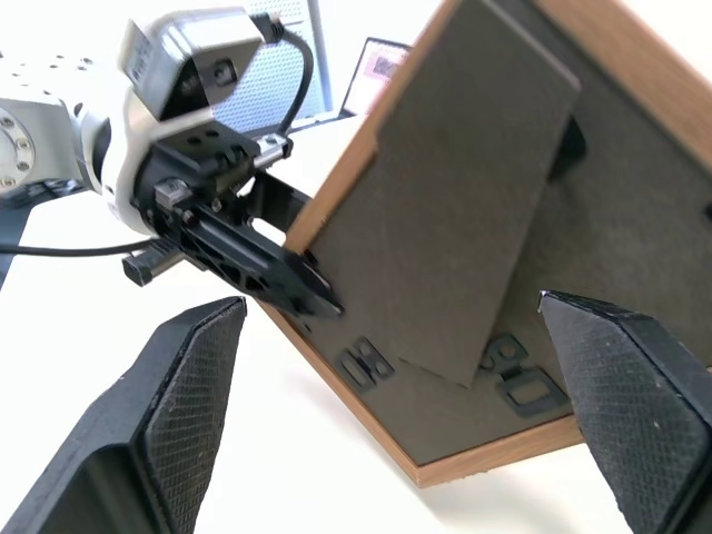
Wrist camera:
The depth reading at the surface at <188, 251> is 17.1 centimetres.
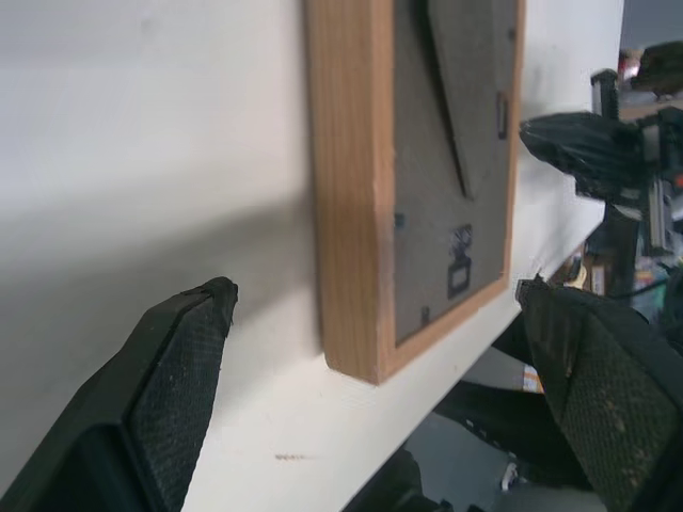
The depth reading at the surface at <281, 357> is 12.4 centimetres.
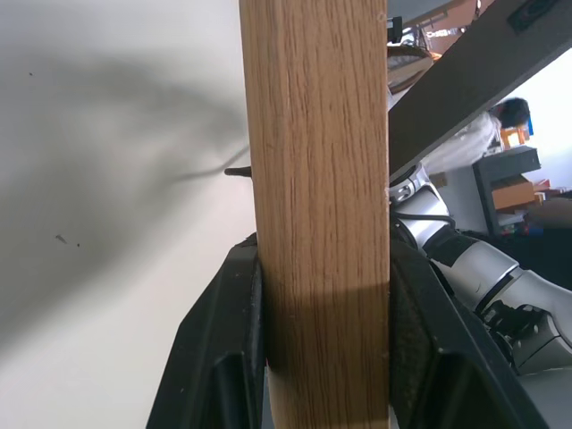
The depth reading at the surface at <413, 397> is 6.3 centimetres.
